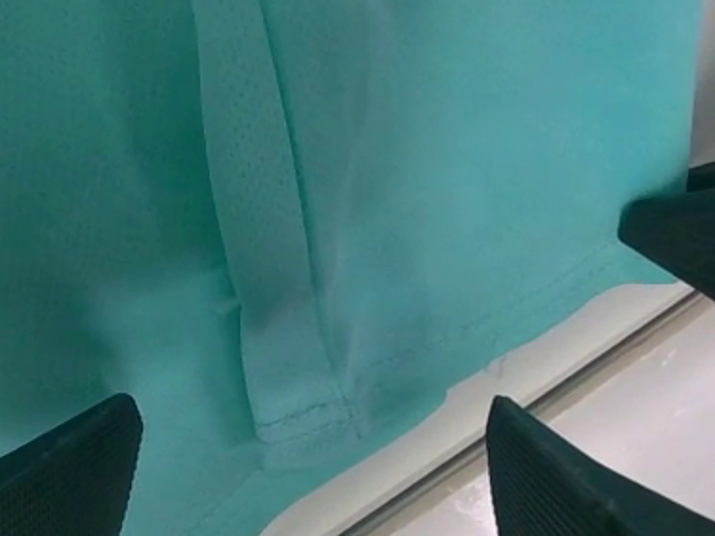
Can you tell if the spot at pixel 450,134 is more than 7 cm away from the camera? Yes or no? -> Yes
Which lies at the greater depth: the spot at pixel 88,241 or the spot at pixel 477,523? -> spot at pixel 477,523
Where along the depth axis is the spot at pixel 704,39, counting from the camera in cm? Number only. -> 19.0
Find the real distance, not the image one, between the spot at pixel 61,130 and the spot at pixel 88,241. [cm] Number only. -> 2.1
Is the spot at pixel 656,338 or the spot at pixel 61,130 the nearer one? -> spot at pixel 61,130
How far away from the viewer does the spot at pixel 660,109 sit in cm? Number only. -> 18.8
